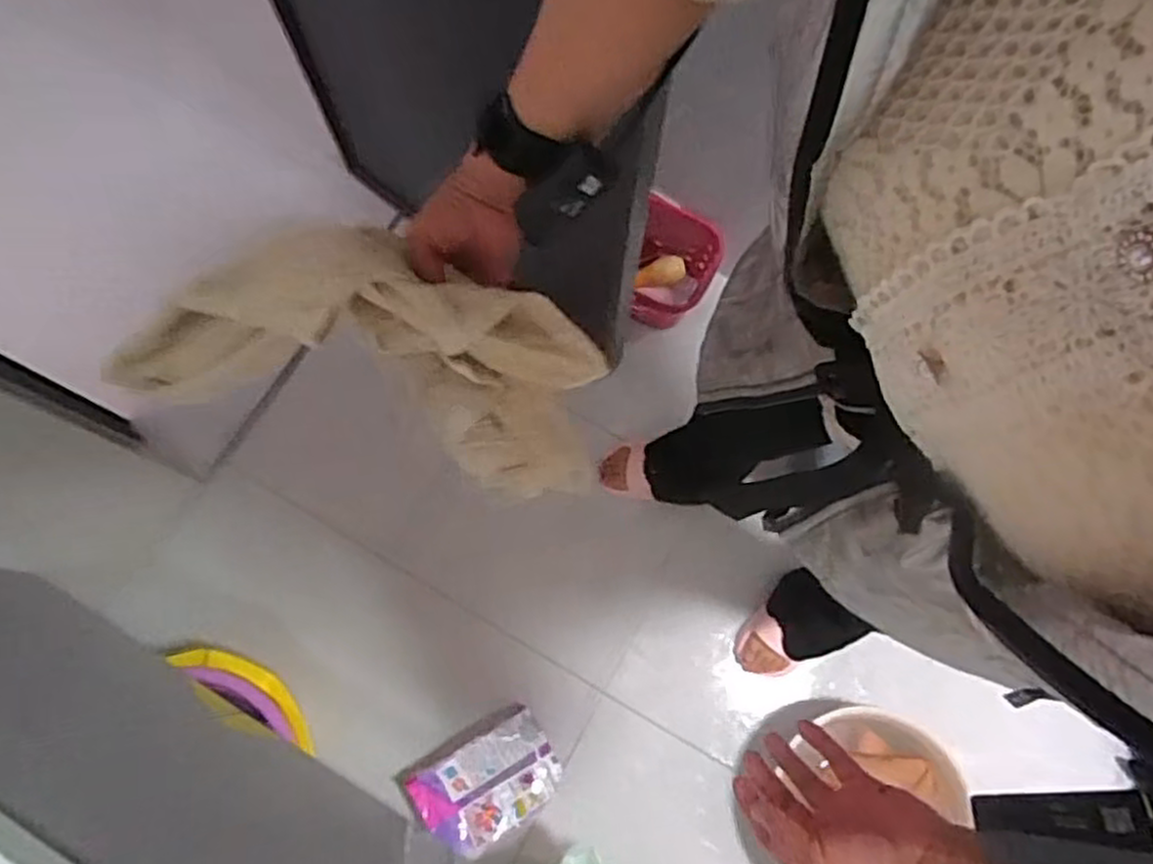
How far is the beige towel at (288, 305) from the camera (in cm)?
53.7
